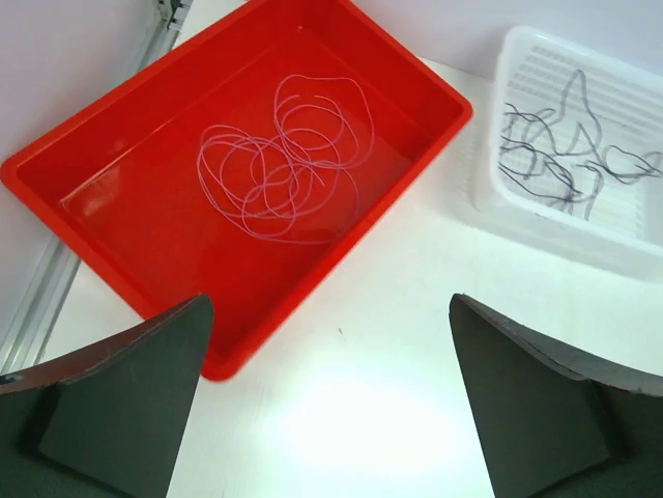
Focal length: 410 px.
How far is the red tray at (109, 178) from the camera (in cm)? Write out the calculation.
True size ≈ 29.1 cm
Edges: (154, 65), (348, 250)
Apparent size = √((348 − 154)² + (250 − 65)²) = 268 px
Depth = focal length × true size ÷ apparent size = 410 × 29.1 ÷ 268 = 44.5 cm
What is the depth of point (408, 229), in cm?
52.3
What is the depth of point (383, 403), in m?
0.453
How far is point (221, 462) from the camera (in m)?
0.405
